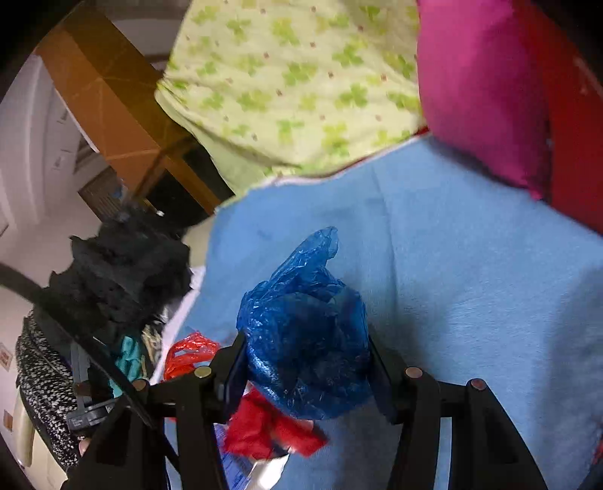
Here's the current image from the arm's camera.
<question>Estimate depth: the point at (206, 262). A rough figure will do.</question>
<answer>25 inches.</answer>
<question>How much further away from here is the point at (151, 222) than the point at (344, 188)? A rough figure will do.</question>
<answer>14 inches farther.</answer>
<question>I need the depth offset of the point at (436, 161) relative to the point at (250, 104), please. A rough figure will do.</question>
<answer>Approximately -14 inches.</answer>
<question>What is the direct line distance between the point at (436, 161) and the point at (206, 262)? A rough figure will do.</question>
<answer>Roughly 25 inches.</answer>
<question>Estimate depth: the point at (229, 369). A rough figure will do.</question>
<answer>I'd say 3 inches.</answer>
